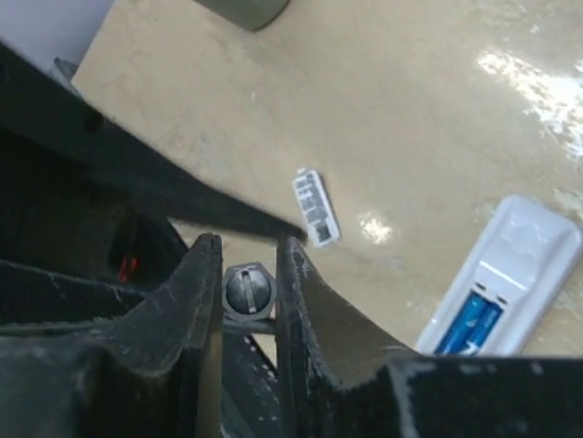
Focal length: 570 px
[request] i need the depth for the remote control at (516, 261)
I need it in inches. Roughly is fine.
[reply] Somewhere near 13 in.
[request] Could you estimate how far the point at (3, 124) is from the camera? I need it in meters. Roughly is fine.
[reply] The point at (3, 124) sits about 0.14 m away.
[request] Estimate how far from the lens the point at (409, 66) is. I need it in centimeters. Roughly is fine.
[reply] About 40 cm from the camera.
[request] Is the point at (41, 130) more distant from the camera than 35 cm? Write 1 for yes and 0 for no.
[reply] 0
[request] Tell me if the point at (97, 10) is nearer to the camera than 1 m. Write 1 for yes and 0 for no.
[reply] 1
